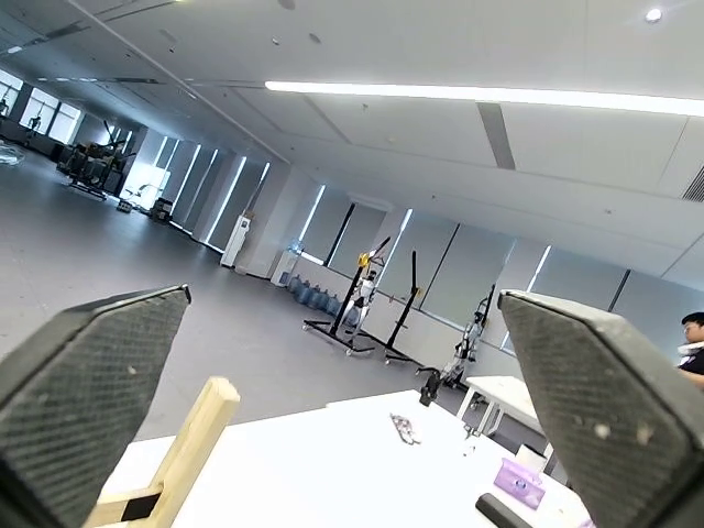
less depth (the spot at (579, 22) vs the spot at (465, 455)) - the spot at (465, 455)
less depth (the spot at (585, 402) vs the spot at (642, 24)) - the spot at (585, 402)
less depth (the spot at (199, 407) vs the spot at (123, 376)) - the spot at (123, 376)
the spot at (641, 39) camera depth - 148.4 centimeters
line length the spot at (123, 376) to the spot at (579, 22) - 220.8 centimeters
